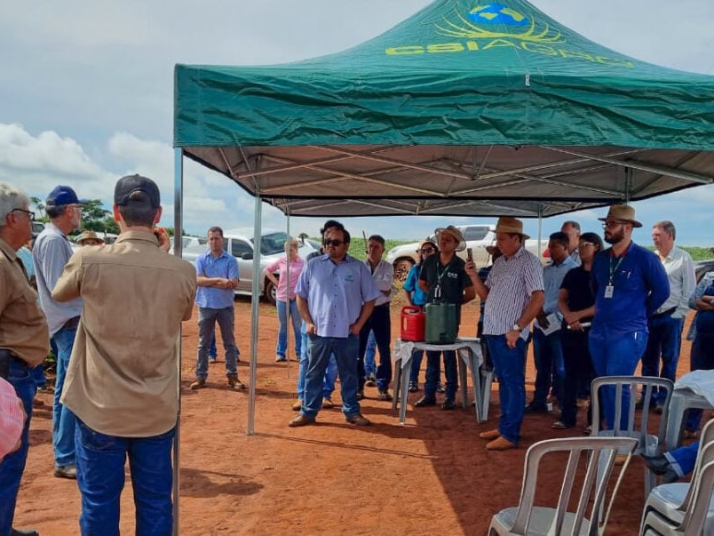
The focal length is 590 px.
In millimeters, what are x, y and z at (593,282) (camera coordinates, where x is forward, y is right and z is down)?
(4897, 1981, 119)

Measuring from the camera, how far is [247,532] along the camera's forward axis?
3.47 meters

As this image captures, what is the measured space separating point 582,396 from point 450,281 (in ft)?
7.24

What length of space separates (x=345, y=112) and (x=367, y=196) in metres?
3.69

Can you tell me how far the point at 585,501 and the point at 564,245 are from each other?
164 inches

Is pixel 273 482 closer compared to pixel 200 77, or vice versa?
pixel 200 77

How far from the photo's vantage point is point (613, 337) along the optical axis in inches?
174

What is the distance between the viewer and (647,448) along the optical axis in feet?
11.5

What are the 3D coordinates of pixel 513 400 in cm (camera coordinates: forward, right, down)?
(492, 132, 111)

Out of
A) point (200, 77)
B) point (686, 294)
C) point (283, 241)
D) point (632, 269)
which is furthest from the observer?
point (283, 241)

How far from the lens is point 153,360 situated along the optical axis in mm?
2439

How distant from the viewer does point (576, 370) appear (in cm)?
585

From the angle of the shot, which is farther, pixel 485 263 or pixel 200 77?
pixel 485 263

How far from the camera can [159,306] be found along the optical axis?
7.91ft

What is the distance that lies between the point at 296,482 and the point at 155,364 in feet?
7.24

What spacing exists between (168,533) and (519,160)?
426cm

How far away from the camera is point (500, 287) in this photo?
5.02 meters

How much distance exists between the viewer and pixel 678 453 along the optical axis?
10.1ft

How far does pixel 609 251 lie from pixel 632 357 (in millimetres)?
836

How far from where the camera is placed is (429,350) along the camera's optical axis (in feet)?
18.6

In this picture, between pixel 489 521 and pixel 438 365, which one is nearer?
pixel 489 521

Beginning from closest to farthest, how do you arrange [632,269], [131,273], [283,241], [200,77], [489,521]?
[131,273]
[200,77]
[489,521]
[632,269]
[283,241]

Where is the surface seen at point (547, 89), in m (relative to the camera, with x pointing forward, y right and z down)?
(2.98, 0.97, -0.91)
